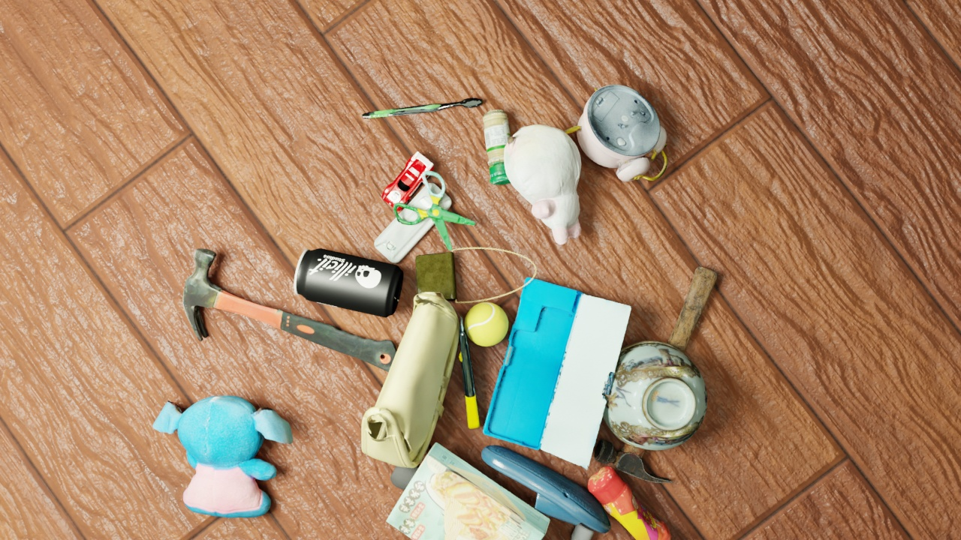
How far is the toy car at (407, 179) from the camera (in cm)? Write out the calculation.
Edge pixels: (427, 158), (388, 204)
Real span across the view ≈ 9.2 cm
Apparent span = √((427 - 388)² + (204 - 158)²) = 60 px
Focal length ≈ 690 px
Depth = focal length · real span / apparent span = 690 · 9.2 / 60 = 105.8 cm
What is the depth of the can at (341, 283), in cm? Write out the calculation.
Edge pixels: (295, 270), (400, 293)
Real span across the view ≈ 15.9 cm
Apparent span = √((400 - 295)² + (293 - 270)²) = 107 px
Depth = focal length · real span / apparent span = 690 · 15.9 / 107 = 102.5 cm
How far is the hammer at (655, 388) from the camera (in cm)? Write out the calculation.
Edge pixels: (708, 268), (626, 474)
Real span across the view ≈ 33.3 cm
Apparent span = √((708 - 626)² + (474 - 268)²) = 222 px
Depth = focal length · real span / apparent span = 690 · 33.3 / 222 = 103.5 cm
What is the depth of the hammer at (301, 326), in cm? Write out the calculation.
Edge pixels: (192, 272), (388, 370)
Real span across the view ≈ 32.8 cm
Apparent span = √((388 - 192)² + (370 - 272)²) = 219 px
Depth = focal length · real span / apparent span = 690 · 32.8 / 219 = 103.3 cm
